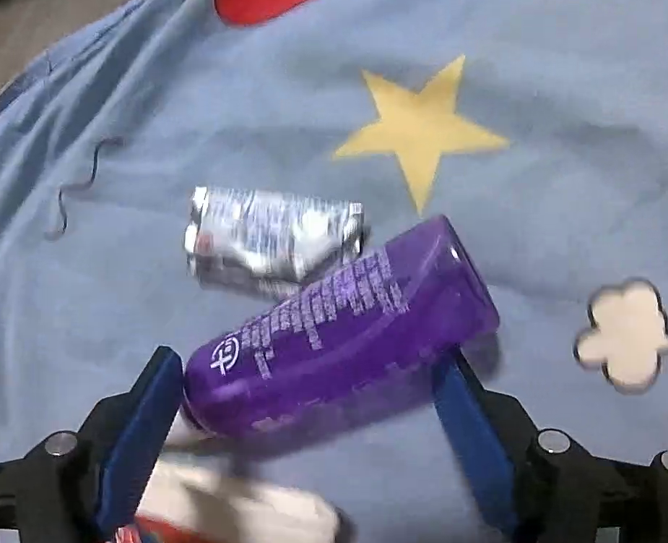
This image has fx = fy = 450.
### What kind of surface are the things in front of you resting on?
They are resting on a light blue fabric printed with cartoon-style shapes.

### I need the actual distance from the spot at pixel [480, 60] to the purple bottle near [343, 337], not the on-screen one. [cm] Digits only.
9.9

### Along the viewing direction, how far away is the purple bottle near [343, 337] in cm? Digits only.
10.5

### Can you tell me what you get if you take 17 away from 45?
Taking 17 away from 45 leaves 28.

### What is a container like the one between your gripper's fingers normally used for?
It is normally used for holding a product such as a liquid until it is needed.

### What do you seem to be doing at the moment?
I seem to be grasping a purple bottle, either to pick it up or to put it down.

